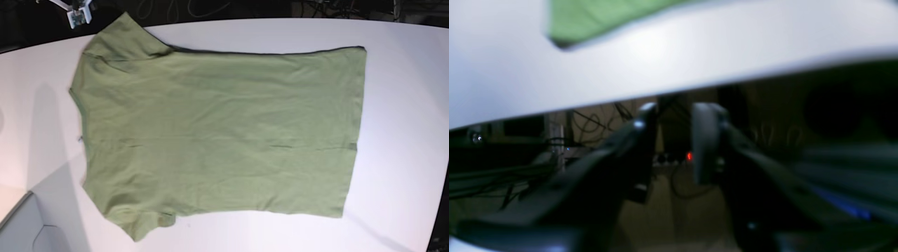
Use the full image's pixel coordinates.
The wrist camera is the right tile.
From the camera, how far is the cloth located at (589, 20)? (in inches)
8.0 inches
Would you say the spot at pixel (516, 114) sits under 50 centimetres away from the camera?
yes
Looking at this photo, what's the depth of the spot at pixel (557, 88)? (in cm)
20.6 centimetres
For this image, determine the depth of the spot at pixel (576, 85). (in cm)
20.3 centimetres
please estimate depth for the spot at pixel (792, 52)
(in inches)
6.8 inches
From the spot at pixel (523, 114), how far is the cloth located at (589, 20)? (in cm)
12.6 centimetres
